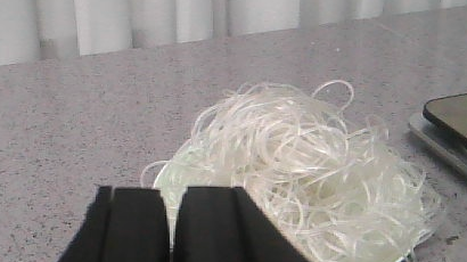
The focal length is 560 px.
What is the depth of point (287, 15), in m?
0.76
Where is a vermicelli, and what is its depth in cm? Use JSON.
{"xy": [311, 172], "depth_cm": 33.8}
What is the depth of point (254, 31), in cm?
77.6
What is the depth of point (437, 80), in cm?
59.0
